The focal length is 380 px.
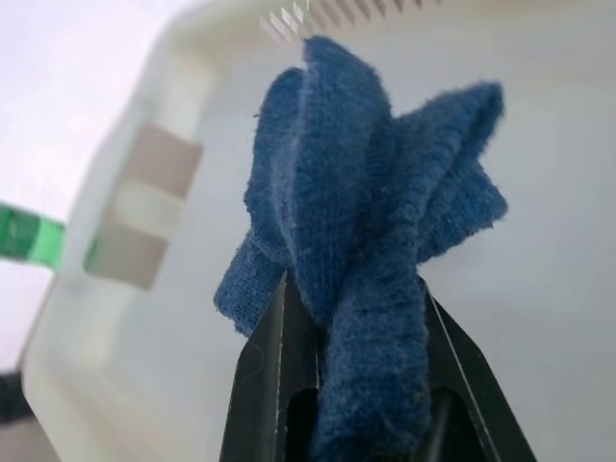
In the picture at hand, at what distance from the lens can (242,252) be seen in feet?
0.368

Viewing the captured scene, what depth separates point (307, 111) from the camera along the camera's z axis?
0.215 feet

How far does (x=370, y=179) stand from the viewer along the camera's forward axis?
7.0 centimetres

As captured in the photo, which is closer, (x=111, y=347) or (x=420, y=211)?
(x=420, y=211)

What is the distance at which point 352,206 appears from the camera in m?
0.066

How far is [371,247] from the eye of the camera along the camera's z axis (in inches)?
2.55

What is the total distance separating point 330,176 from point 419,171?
0.017 m

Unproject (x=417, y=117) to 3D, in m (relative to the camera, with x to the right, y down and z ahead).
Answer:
(0.024, -0.023, 0.078)

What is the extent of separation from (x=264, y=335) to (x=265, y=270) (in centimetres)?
4.2

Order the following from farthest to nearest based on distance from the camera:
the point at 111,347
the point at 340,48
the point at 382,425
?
the point at 111,347 > the point at 340,48 > the point at 382,425

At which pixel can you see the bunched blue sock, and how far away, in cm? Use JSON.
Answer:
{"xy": [356, 232], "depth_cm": 6.6}

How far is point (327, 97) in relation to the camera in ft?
0.220

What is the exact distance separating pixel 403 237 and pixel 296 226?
1.8 centimetres

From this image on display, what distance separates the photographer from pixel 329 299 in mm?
65

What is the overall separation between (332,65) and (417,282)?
43mm

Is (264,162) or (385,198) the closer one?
(385,198)

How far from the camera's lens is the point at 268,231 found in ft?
0.330

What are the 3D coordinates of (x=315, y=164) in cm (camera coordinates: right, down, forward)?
(0.2, -1.1, 6.3)
